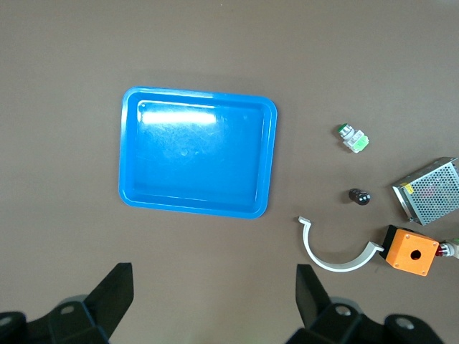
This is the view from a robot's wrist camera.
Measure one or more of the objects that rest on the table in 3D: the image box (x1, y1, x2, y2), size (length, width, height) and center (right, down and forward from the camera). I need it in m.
1. black cylindrical knob: [349, 188, 371, 206]; [0.030, 0.026, 0.059]; [0.275, 0.051, 0.591] m
2. orange and black box: [379, 225, 439, 276]; [0.091, 0.084, 0.059]; [0.384, 0.165, 0.598] m
3. blue plastic tray: [119, 87, 277, 219]; [0.331, 0.262, 0.028]; [-0.074, -0.041, 0.617] m

